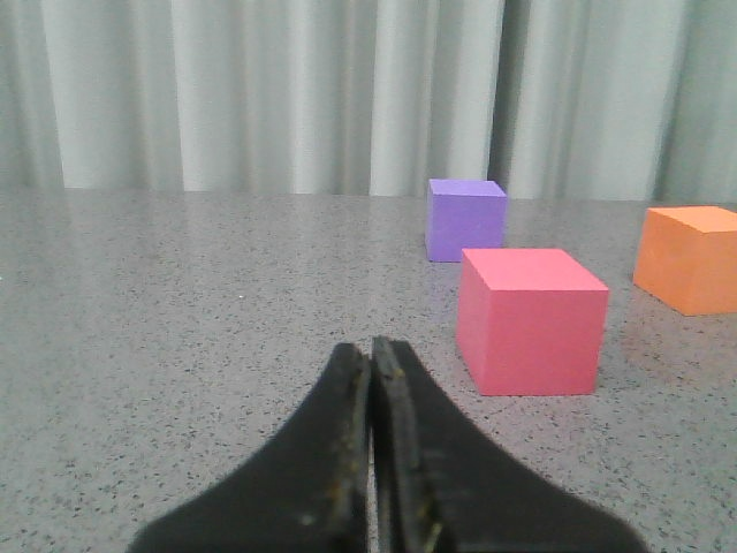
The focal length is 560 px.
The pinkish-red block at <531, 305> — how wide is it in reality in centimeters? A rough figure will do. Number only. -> 8
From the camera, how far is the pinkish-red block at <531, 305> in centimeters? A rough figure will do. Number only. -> 28
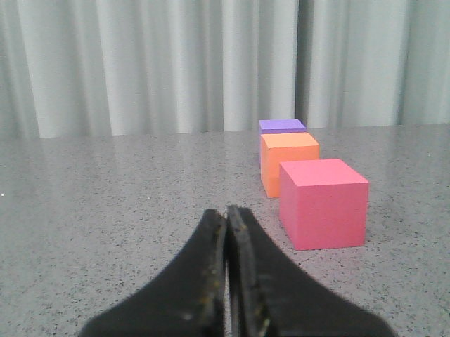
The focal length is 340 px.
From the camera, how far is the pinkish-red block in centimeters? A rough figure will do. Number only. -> 28
